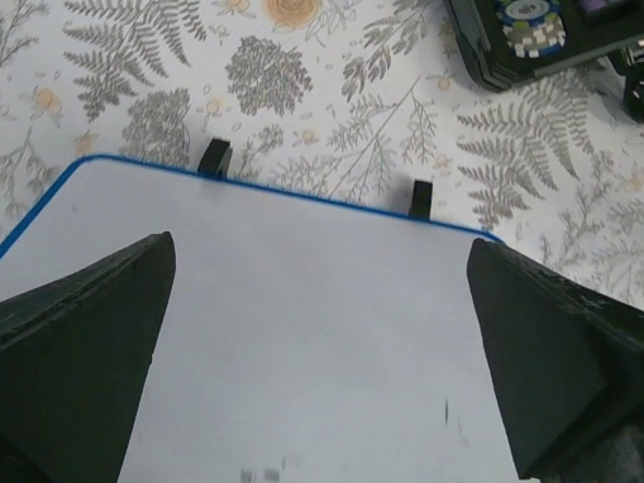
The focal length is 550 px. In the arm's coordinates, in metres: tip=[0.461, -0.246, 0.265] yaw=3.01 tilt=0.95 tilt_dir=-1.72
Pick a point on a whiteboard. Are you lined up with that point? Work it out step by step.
Whiteboard: at (318, 382)
Going straight down, the gripper lands at: (312, 236)
Error right in the image ≈ 0.005 m
Error up in the image ≈ -0.105 m
Image right, in the arm's axes = (cos(yaw), sin(yaw)) = (cos(3.01), sin(3.01)) = (-0.991, 0.131)
Image up, in the arm's axes = (-sin(yaw), cos(yaw)) = (-0.131, -0.991)
Move = error right × image right + error up × image up = 0.005 × (-0.991, 0.131) + (-0.105) × (-0.131, -0.991) = (0.009, 0.105) m
Target = tip + move = (0.461, -0.246) + (0.009, 0.105) = (0.470, -0.141) m
Distance to move = √(0.009² + 0.105²) = 0.105 m
Lined up (within 0.02 m)? 0.105 ≥ 0.02, so no
